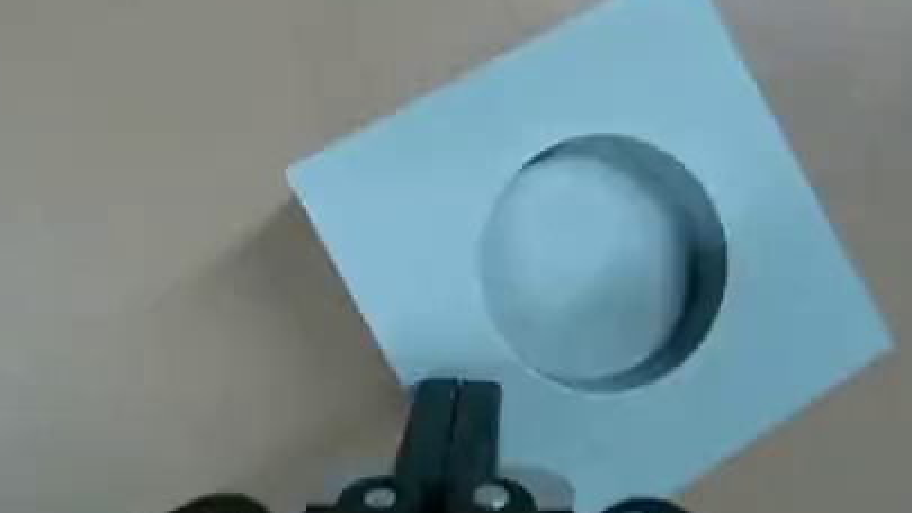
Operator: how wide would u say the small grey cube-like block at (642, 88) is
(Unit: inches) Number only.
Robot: 3.5
